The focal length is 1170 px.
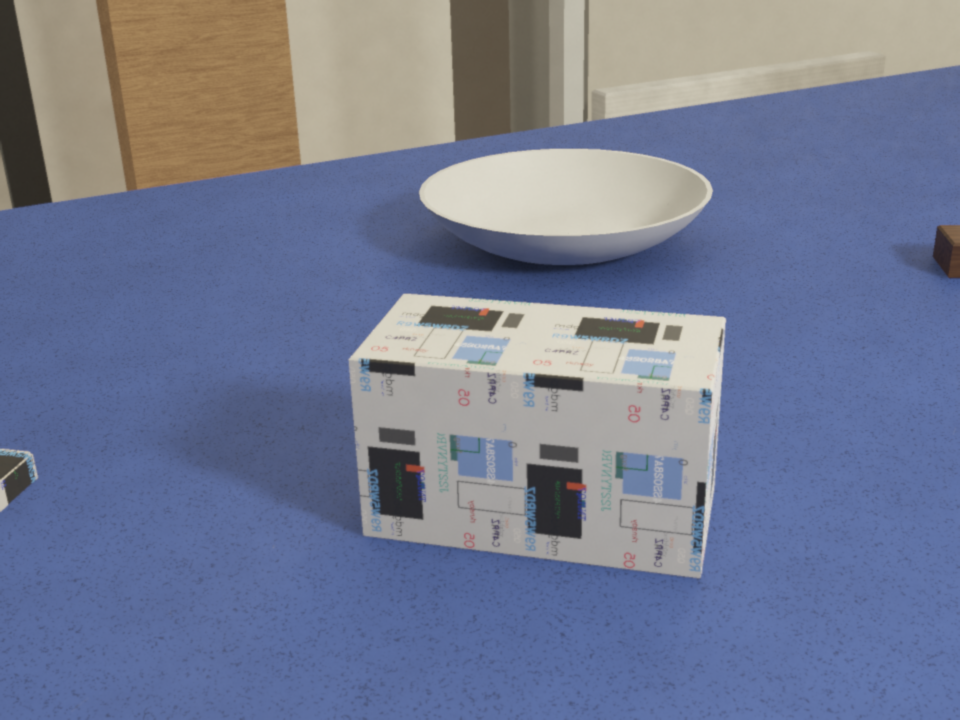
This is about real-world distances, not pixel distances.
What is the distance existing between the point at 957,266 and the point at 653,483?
35.0 cm

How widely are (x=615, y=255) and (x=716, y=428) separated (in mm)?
250

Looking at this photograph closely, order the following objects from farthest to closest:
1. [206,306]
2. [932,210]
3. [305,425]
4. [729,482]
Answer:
[932,210] → [206,306] → [305,425] → [729,482]

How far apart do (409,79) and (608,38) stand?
0.64 metres

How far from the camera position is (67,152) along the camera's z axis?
3185 mm

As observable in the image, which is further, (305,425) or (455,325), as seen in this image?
(305,425)

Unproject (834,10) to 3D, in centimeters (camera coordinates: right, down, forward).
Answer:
(115.9, -114.2, 381.8)

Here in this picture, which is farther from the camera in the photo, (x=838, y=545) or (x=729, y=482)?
(x=729, y=482)

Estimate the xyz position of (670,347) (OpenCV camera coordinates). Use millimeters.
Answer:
(68, -4, 418)

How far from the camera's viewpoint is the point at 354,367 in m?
0.42

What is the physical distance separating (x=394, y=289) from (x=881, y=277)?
283 millimetres

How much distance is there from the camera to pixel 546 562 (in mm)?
432

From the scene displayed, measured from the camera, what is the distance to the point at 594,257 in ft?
2.22

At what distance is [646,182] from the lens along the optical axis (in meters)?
0.79

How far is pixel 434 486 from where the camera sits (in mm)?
432

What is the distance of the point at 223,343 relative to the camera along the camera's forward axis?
619mm

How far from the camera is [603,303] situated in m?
0.66

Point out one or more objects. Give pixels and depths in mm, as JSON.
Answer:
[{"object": "bowl", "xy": [565, 203], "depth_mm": 797}]
